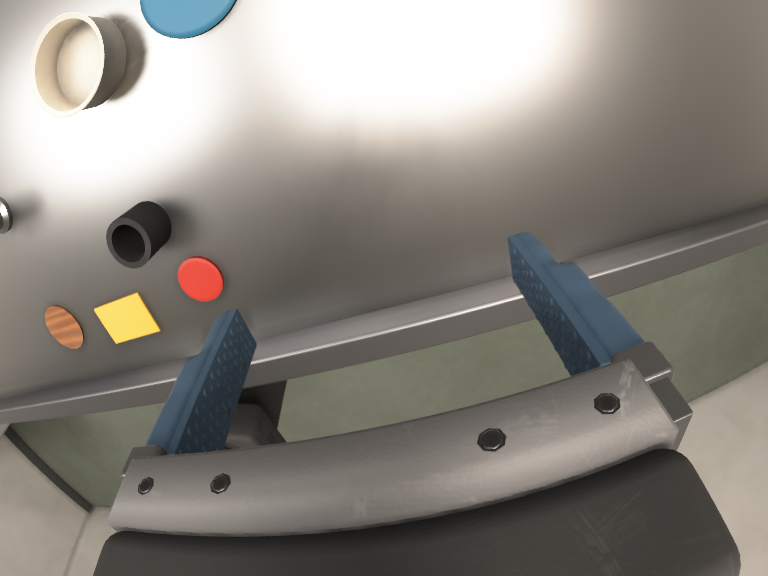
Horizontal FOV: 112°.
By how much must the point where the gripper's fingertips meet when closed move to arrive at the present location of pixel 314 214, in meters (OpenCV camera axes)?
(-0.065, -0.076, 0.229)

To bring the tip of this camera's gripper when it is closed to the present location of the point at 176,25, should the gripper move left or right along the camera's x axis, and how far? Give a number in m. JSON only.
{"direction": "left", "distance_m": 0.186}

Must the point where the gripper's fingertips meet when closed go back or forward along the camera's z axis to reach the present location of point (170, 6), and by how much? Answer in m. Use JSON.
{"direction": "forward", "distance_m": 0.104}

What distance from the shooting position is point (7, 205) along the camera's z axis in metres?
0.340

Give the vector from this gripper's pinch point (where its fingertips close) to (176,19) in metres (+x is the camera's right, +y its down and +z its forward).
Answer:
(-0.186, -0.248, 0.112)

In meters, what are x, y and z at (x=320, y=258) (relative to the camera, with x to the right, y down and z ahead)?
(-0.067, -0.031, 0.409)

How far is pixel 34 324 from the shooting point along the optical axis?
43.9 centimetres

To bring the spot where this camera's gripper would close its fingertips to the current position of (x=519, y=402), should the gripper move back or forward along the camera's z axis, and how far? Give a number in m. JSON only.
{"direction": "back", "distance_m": 0.091}

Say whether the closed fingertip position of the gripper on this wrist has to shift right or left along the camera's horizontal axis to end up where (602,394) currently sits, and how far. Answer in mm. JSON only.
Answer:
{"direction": "right", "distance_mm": 42}

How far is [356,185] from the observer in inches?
14.60

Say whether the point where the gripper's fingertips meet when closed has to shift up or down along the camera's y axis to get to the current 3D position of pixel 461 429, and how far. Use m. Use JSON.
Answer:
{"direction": "down", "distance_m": 0.021}

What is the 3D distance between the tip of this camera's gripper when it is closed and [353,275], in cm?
26.9

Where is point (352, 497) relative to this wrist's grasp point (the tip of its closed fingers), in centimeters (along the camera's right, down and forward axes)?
(-0.1, 3.1, -9.8)

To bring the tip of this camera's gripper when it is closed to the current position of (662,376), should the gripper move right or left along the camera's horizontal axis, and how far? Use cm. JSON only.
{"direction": "right", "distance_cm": 6.5}

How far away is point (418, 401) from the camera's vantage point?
5.870 feet

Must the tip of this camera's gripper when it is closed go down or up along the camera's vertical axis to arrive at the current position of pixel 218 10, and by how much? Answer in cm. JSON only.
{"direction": "up", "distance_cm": 24.9}

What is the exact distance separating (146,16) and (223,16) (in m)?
0.081

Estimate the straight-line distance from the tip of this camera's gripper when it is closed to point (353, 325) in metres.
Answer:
0.284

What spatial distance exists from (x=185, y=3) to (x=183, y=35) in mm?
32

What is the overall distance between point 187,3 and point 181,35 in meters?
0.032
